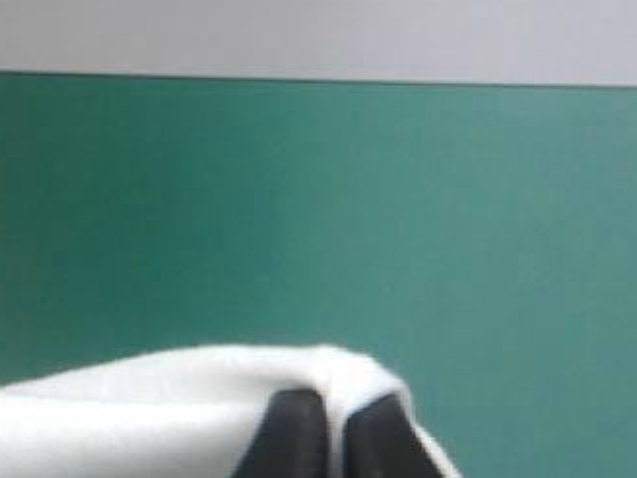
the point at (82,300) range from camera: 590 mm
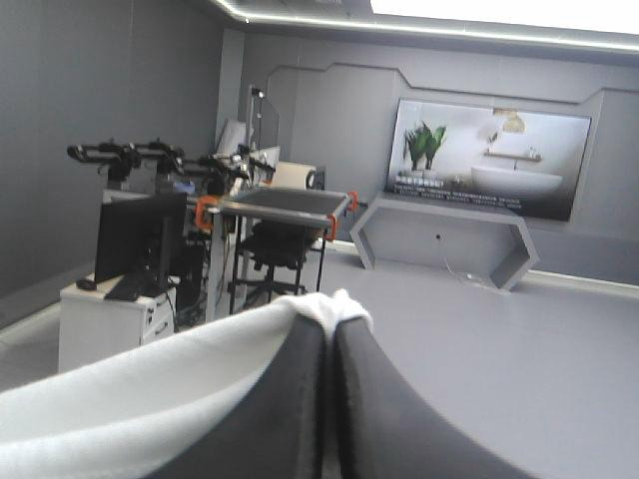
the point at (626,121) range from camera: 4048 mm
